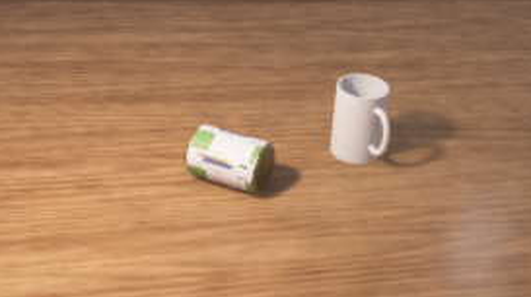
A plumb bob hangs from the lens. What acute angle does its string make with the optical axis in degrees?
57 degrees.

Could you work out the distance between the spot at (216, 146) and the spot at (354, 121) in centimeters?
21.2 cm.

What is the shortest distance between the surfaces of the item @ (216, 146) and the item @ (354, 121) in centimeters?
11.4 cm.

